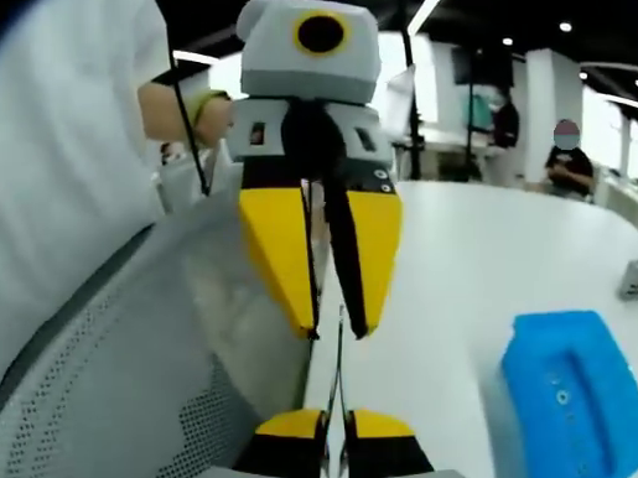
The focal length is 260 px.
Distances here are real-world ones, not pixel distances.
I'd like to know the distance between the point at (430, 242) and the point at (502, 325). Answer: Around 192mm
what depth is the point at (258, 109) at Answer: Around 128mm
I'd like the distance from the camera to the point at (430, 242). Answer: Around 393mm
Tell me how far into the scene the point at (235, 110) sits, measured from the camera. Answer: Around 127mm
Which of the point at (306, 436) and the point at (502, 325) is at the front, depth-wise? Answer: The point at (306, 436)
